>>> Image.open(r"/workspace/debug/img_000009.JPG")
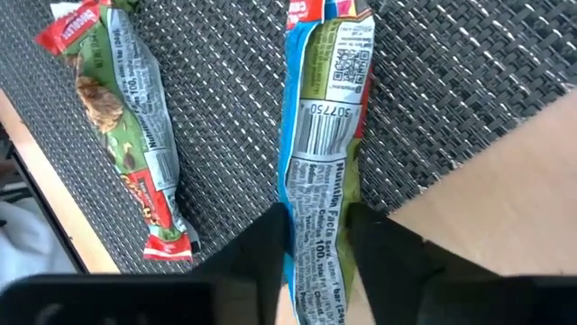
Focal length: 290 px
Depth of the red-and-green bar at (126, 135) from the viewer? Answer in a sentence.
The red-and-green bar at (126, 135) sits about 13.9 cm away.
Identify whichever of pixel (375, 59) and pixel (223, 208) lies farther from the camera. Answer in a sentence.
Pixel (223, 208) lies farther out.
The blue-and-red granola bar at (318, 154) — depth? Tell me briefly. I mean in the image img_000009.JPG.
Roughly 9.2 cm.
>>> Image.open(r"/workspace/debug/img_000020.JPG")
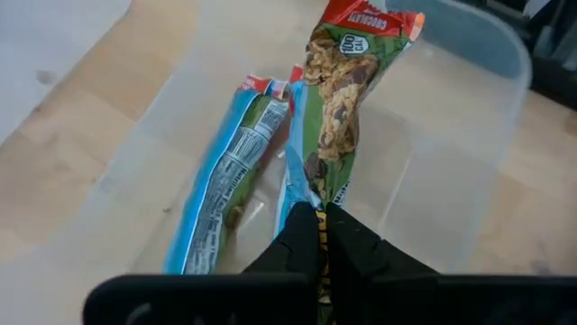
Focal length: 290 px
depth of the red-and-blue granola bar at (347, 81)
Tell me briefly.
Around 10.7 cm.
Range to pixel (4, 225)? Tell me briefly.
Approximately 17.3 cm.
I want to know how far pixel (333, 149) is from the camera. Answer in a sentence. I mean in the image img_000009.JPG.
Its depth is about 9.2 cm.
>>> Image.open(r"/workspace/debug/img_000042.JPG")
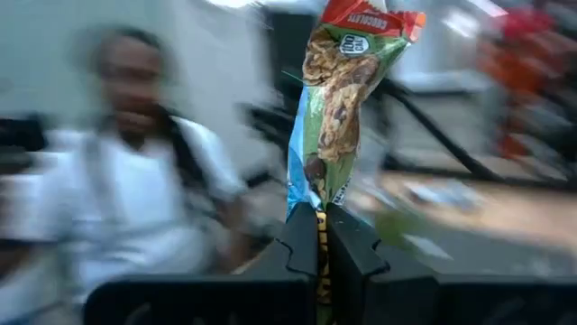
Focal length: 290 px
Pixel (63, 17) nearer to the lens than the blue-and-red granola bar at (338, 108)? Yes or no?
no
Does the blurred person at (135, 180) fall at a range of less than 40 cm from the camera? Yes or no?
no
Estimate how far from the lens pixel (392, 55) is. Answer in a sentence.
I'd estimate 10.6 cm.
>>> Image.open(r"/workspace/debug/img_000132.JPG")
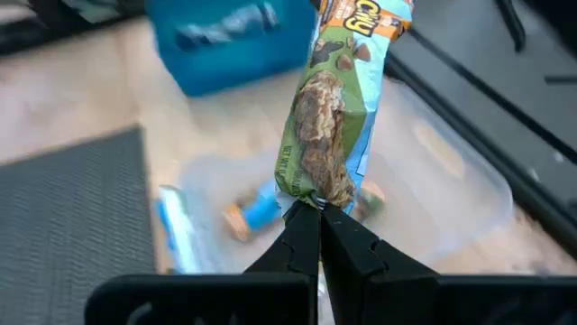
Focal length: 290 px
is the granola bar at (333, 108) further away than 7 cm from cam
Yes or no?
yes
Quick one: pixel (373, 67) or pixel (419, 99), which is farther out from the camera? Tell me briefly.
Farther: pixel (419, 99)
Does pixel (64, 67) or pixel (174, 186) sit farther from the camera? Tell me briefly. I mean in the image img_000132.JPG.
Probably pixel (64, 67).
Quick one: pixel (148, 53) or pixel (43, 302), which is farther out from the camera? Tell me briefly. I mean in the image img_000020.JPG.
Pixel (148, 53), I'd say.
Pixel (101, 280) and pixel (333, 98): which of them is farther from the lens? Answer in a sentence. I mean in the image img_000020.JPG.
My answer is pixel (101, 280).
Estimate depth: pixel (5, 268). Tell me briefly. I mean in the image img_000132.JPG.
Around 25.4 cm.
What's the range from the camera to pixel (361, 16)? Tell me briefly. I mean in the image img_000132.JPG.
Depth: 11.2 cm.
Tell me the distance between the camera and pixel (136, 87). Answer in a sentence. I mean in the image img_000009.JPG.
Its depth is about 13.9 cm.
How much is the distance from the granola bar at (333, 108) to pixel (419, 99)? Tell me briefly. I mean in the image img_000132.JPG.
Looks like 28.8 cm.
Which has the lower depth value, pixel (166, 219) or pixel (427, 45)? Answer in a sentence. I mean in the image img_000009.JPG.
Pixel (427, 45) is nearer.
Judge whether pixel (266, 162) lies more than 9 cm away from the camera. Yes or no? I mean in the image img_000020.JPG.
yes
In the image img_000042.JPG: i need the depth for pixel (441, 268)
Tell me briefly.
43.0 cm or so.
